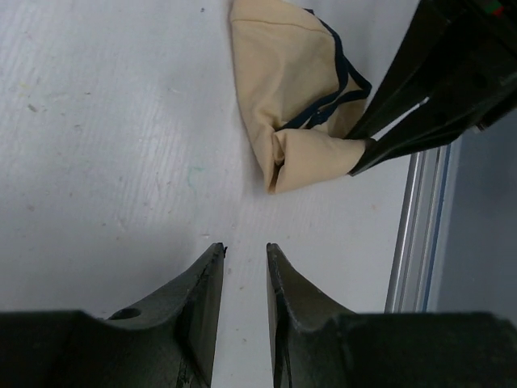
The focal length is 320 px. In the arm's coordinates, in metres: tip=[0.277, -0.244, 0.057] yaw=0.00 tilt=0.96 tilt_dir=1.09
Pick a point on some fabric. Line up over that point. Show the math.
Fabric: pixel (302, 94)
Spot straight below the gripper: (203, 235)
Gap right in the image ≈ 0.071 m
Gap up in the image ≈ 0.093 m
Image right, in the arm's axes = (cos(yaw), sin(yaw)) = (cos(0.00), sin(0.00)) = (1.000, 0.000)
Image up, in the arm's axes = (-sin(yaw), cos(yaw)) = (0.000, 1.000)
Move = gap right × image right + gap up × image up = 0.071 × (1.000, 0.000) + 0.093 × (0.000, 1.000) = (0.071, 0.093) m
Target = tip + move = (0.277, -0.244) + (0.071, 0.093) = (0.348, -0.151) m
Length of the move = √(0.071² + 0.093²) = 0.117 m
Lined up already (within 0.02 m)? 0.117 ≥ 0.02, so no
